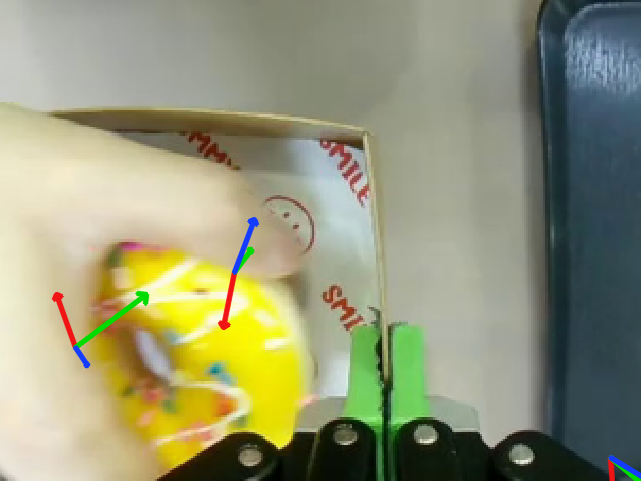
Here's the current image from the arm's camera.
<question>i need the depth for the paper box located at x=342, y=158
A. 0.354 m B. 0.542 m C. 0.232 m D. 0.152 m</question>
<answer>D</answer>
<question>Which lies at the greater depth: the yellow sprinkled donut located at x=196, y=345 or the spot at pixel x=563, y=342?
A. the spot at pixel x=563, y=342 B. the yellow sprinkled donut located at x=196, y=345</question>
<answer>A</answer>
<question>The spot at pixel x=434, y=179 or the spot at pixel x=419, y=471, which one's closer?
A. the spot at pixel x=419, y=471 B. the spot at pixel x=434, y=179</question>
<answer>A</answer>
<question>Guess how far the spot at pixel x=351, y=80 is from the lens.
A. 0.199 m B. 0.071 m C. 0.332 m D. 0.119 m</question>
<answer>C</answer>
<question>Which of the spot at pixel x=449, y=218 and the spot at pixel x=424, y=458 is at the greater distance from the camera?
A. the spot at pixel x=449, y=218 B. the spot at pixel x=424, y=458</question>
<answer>A</answer>
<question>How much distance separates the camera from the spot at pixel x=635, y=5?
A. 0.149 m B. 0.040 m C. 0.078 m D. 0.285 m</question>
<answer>D</answer>
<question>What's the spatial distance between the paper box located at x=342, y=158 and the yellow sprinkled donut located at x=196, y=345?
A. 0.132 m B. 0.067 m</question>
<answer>B</answer>
